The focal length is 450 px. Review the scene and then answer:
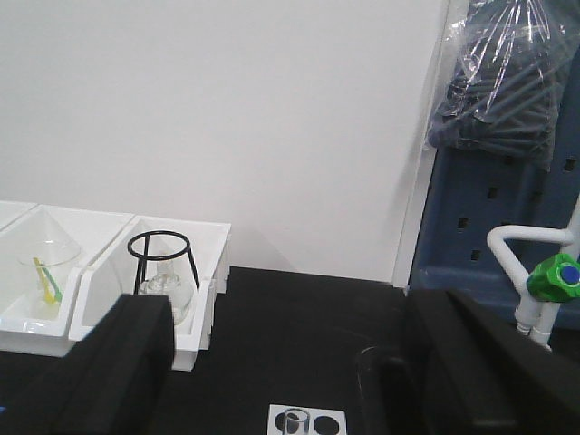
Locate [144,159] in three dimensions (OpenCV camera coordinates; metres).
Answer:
(-0.244, -0.078, 0.753)

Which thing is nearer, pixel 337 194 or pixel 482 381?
pixel 482 381

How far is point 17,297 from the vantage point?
645mm

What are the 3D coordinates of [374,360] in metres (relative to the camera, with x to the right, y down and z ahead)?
(0.114, 0.210, 0.622)

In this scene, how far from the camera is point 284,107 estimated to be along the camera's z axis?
709mm

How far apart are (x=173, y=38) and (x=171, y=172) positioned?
213 millimetres

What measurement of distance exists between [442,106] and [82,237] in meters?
0.588

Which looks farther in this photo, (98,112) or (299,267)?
(299,267)

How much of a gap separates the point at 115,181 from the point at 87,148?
70 mm

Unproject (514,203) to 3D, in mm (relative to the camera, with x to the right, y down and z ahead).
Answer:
(352, -6, 719)

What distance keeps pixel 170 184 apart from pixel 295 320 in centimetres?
31.0

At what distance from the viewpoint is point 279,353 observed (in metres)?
0.616

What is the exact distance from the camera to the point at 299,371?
58.9cm

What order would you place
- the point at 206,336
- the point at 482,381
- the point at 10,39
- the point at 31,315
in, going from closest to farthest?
the point at 482,381
the point at 206,336
the point at 31,315
the point at 10,39

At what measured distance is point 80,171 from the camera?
76.7cm

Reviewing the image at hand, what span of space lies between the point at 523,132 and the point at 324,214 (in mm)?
322

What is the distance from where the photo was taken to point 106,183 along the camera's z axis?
2.535 feet

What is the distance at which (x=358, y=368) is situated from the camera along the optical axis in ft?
1.980

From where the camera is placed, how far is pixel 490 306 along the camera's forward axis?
0.698 metres

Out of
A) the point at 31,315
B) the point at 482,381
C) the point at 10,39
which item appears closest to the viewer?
the point at 482,381

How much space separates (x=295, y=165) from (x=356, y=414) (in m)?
0.382

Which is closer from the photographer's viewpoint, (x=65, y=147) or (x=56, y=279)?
(x=56, y=279)

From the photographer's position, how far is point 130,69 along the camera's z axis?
2.293 feet
